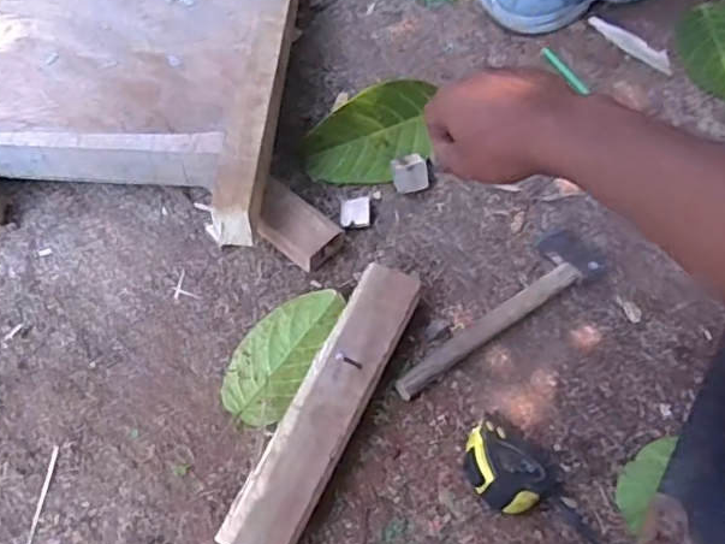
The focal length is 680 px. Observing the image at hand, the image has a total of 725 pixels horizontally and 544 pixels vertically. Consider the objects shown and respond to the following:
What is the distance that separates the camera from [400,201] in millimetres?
790

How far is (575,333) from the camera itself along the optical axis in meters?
0.710

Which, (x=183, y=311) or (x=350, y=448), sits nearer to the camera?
(x=350, y=448)

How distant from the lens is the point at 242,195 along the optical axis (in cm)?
65.6

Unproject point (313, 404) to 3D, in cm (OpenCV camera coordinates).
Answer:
(-4.6, 12.2, 62.3)

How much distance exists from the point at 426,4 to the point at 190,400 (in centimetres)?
63.2

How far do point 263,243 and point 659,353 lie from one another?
43.1 centimetres

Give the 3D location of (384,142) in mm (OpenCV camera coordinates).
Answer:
(25, -152, 810)

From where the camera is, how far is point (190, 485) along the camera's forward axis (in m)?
0.618

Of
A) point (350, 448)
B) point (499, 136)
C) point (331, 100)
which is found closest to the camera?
point (499, 136)

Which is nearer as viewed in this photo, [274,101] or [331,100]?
[274,101]

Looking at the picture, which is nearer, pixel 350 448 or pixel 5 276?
pixel 350 448

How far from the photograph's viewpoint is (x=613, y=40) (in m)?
0.926

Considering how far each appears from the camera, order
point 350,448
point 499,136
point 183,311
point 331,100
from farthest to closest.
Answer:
point 331,100
point 183,311
point 350,448
point 499,136

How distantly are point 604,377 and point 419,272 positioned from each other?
21.7 cm

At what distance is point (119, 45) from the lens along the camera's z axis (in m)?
0.856

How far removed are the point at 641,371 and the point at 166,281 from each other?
50.1 cm

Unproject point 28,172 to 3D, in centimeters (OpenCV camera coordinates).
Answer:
(-36.5, -10.8, 73.6)

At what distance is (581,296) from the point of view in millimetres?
734

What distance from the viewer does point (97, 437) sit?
2.087 ft

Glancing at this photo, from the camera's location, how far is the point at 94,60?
83.1 centimetres

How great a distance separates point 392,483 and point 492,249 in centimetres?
28.5

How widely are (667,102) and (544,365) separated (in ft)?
1.354
